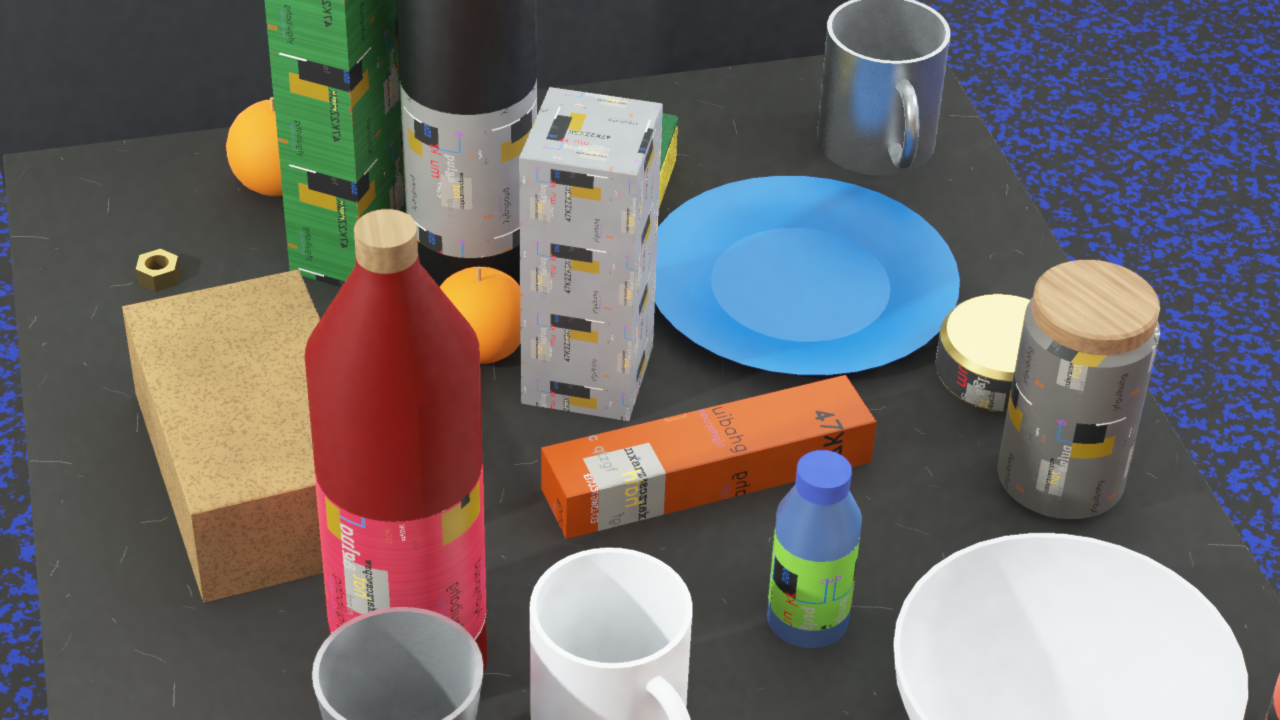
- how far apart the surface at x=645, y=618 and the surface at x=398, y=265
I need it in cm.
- About 27 cm apart.
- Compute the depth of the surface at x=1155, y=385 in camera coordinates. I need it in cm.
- Around 272 cm.
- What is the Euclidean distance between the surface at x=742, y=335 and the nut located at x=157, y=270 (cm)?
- I'd say 39 cm.
